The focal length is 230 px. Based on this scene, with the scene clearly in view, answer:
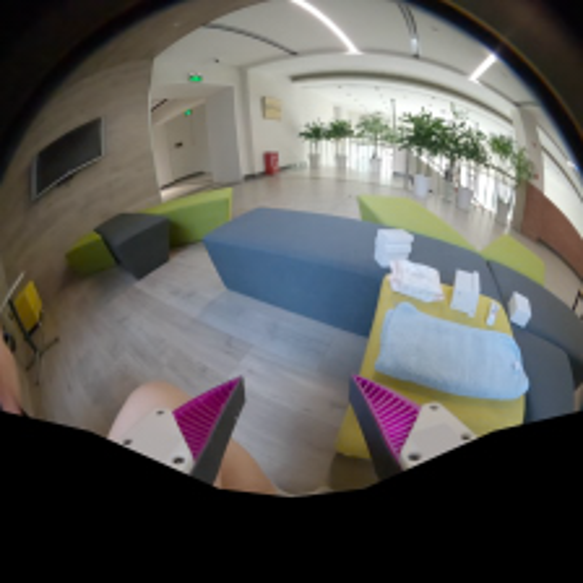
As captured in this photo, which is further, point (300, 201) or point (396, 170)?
point (396, 170)

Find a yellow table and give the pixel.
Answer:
(370, 394)

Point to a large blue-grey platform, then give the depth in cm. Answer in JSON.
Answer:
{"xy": [292, 256], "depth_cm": 83.9}

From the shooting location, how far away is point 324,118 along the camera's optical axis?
5.591 metres

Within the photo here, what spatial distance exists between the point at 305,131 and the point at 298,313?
265.36 inches

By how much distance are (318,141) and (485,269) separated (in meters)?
6.567

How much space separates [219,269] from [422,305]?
983mm

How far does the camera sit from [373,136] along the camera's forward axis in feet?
15.886

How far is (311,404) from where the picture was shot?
73.3cm

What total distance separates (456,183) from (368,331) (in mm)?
4880

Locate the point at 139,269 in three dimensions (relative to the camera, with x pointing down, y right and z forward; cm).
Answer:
(-16.3, -114.8, 142.8)

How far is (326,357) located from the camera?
0.894 metres

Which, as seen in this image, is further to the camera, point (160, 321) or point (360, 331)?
point (160, 321)

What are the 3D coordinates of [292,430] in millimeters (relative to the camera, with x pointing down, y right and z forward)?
(465, 3, 655)

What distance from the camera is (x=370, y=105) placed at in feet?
14.902

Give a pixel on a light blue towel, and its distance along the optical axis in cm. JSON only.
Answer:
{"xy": [456, 352], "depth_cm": 34.1}

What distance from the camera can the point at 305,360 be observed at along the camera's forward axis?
2.926ft

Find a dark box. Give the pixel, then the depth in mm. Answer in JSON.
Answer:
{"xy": [131, 240], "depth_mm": 1280}

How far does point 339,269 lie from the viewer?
0.763 metres

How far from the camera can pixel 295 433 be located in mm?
647

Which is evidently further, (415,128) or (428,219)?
(415,128)
